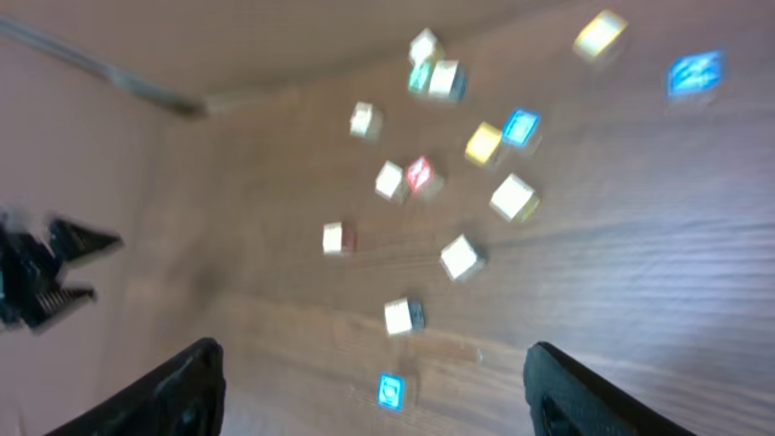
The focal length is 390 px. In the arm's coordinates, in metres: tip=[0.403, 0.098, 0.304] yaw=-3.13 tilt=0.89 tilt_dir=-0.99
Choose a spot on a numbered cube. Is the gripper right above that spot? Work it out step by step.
Numbered cube: at (337, 234)
Where the gripper would land: (582, 340)
Error right in the image ≈ -0.271 m
Error up in the image ≈ 0.127 m
Image right, in the arm's axes = (cos(yaw), sin(yaw)) = (cos(-3.13), sin(-3.13)) = (-1.000, -0.012)
Image up, in the arm's axes = (-sin(yaw), cos(yaw)) = (0.012, -1.000)
Move = error right × image right + error up × image up = -0.271 × (-1.000, -0.012) + 0.127 × (0.012, -1.000) = (0.273, -0.124) m
Goal = tip + move = (0.403, 0.098) + (0.273, -0.124) = (0.676, -0.026) m
Distance to move = √(0.273² + (-0.124)²) = 0.300 m
Lined up (within 0.02 m)? 0.300 ≥ 0.02, so no
